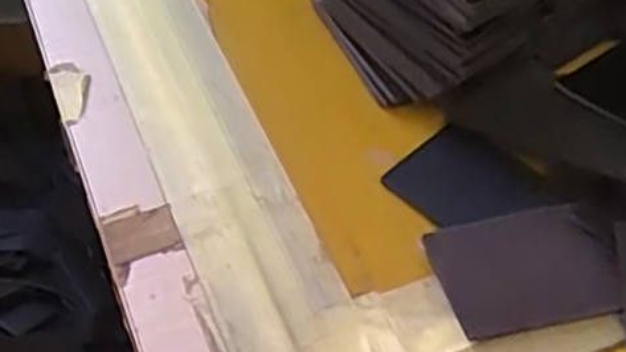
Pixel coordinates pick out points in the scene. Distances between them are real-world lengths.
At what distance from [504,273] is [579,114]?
8.8cm

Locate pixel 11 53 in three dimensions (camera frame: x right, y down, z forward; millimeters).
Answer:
(-198, -80, 573)

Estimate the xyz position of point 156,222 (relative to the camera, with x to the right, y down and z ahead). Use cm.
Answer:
(-4.5, 1.4, 25.6)

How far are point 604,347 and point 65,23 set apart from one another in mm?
209

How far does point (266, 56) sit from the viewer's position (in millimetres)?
417

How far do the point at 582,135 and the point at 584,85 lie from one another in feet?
0.059

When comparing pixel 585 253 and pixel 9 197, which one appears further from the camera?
pixel 9 197

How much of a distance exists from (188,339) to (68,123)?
86 mm

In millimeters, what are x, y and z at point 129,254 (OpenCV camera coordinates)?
(-52, 22, 248)

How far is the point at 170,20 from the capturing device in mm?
301

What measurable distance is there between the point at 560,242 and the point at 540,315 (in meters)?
0.024

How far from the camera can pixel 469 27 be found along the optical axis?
0.841ft

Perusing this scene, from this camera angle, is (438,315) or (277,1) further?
(277,1)

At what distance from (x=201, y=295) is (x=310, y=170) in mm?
238

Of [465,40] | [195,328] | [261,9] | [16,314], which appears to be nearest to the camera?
[195,328]

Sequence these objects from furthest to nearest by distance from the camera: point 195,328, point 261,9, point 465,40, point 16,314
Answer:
point 16,314, point 261,9, point 465,40, point 195,328

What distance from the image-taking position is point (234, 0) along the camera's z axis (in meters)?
0.383

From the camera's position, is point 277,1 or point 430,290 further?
point 277,1

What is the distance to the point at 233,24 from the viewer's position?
39.0cm

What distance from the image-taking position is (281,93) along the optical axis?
0.436 meters

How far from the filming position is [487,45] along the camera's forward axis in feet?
0.888

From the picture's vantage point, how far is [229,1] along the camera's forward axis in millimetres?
381

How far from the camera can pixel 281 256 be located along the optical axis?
0.813 feet
